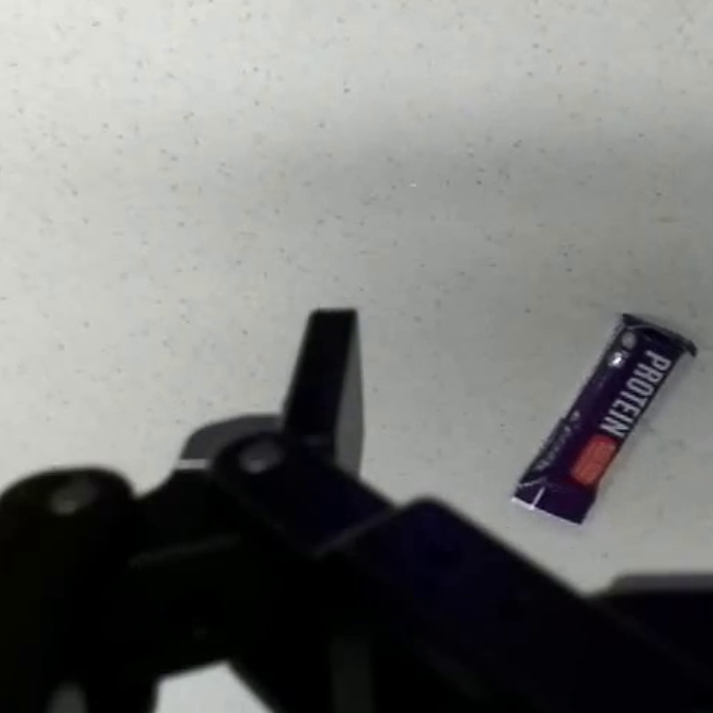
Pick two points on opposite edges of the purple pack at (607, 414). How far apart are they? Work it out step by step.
True span ≈ 13.8 cm
Endpoints: (545, 514), (662, 328)
Span in the image = √((662 - 545)² + (514 - 328)²) = 220 px
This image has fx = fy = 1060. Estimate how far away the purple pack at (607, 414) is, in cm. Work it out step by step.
Depth = focal length · true span / span in the image = 1060 · 13.8 / 220 = 66.5 cm
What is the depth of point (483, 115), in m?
0.588
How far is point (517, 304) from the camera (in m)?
0.625
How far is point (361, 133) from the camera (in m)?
0.584
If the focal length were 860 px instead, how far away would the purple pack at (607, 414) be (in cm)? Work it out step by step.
Depth = focal length · true span / span in the image = 860 · 13.8 / 220 = 53.9 cm
